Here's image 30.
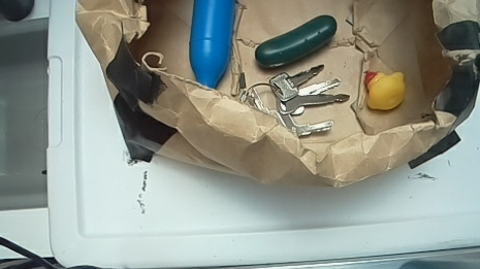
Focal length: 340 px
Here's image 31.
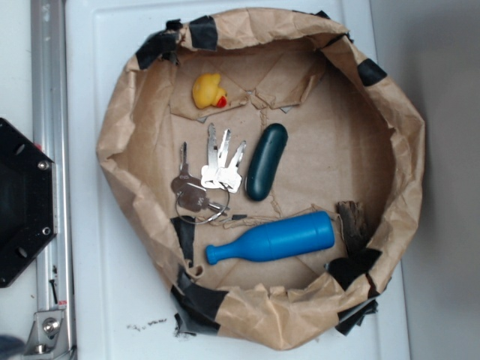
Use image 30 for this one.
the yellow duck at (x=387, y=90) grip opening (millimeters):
31
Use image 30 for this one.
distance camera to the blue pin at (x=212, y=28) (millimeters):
277
